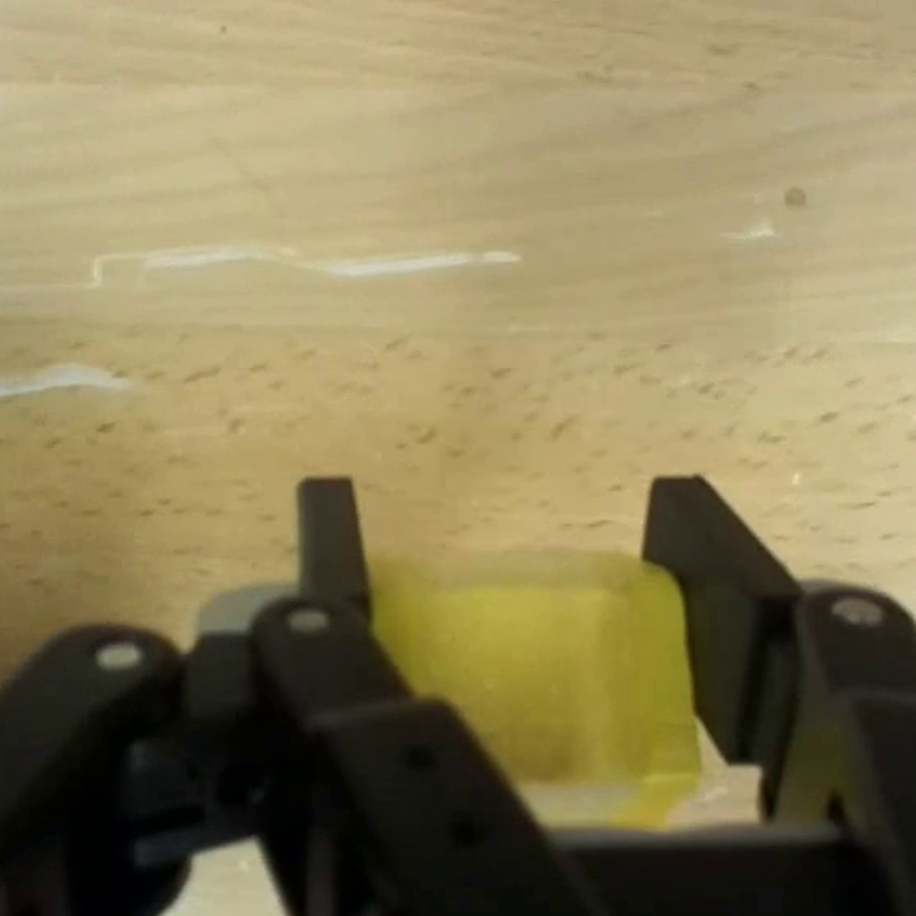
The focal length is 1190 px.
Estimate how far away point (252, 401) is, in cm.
22.0
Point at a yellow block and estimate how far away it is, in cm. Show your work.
Location: (535, 634)
Opposite edges: (528, 553), (541, 786)
Size in pixels = sqrt((541 - 528)^2 + (786 - 553)^2) = 233 px
True size: about 3.0 cm
Distance = focal length * true size / size in pixels = 1190 * 3.0 / 233 = 15.3 cm
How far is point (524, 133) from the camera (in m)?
0.210
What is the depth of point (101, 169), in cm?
21.7
